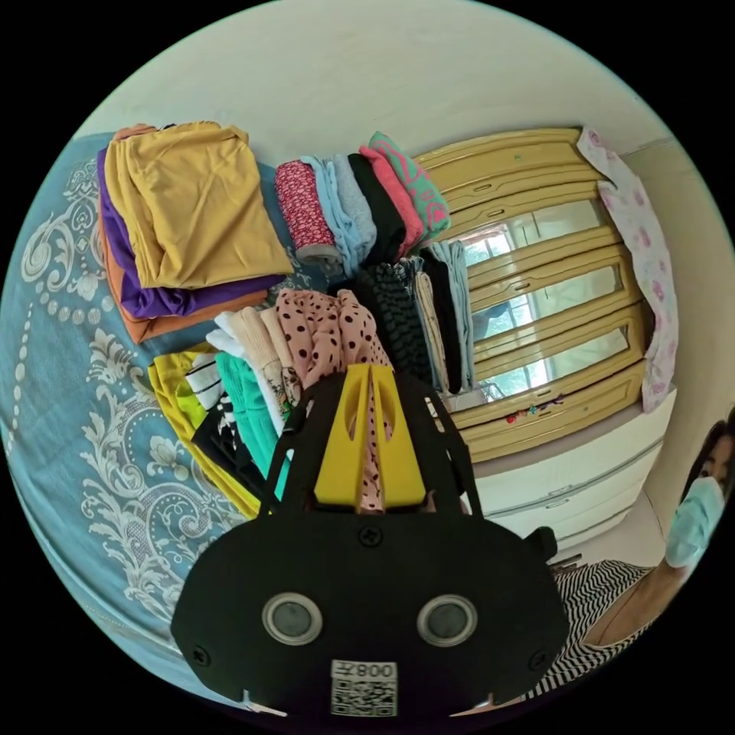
Which of the spot at pixel (510, 400) and the spot at pixel (443, 356) is the camera farther from?
The spot at pixel (510, 400)

How far away from the viewer does the spot at pixel (527, 313) sit in inches?
37.3 inches

Estimate the distance from the camera to the spot at pixel (194, 471). I need it in inches.
9.4 inches

